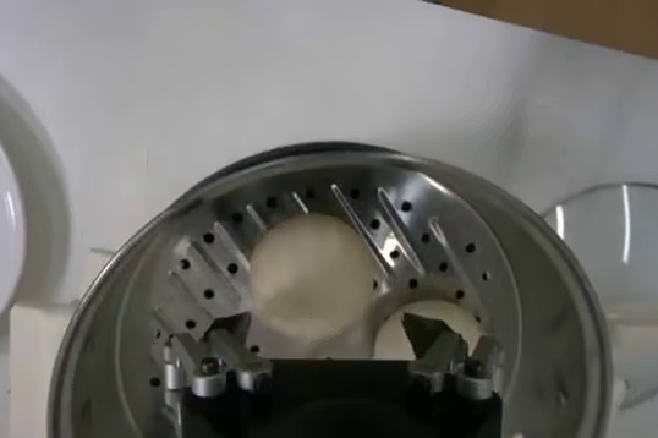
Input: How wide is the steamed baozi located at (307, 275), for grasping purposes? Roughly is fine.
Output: approximately 7cm
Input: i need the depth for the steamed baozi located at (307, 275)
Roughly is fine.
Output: approximately 21cm
